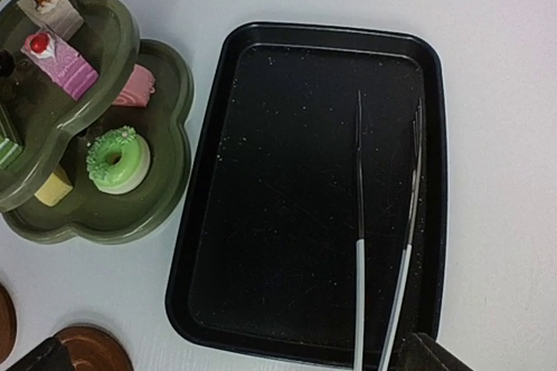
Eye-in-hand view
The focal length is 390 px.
Suppose the image is cut down the middle and the two halves trade places. Would the part of the olive-green three-tier stand at (x=58, y=126) then sit in the left-hand half? No.
Which way should the olive-green three-tier stand at (x=58, y=126) slide to reach the nearer side edge of the photo, right or left? Left.
